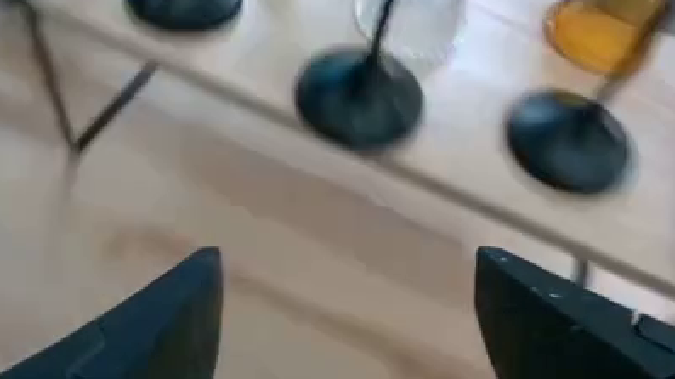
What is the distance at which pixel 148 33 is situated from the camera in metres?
0.301

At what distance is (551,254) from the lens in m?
0.440

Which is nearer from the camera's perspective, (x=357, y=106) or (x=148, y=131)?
(x=357, y=106)

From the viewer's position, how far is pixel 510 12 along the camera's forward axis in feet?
1.184

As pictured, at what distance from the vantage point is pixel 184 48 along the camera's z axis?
0.983ft

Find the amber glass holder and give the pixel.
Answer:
[612,5]

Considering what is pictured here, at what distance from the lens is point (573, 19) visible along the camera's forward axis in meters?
0.340

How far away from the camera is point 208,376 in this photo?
0.092m

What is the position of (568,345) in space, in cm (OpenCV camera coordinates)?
(3.1, 2.1, 7.7)

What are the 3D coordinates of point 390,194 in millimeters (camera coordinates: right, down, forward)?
(42, 4, 448)

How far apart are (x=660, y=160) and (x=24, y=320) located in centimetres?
39.5

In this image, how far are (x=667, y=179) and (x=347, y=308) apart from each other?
0.687ft

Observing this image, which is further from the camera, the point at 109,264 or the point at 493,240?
the point at 493,240

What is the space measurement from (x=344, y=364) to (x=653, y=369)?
0.319 meters

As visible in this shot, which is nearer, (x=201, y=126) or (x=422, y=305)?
(x=422, y=305)

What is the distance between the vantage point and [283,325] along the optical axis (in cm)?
37.3

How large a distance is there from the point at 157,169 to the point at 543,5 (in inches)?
11.90

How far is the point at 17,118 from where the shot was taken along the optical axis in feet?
1.416
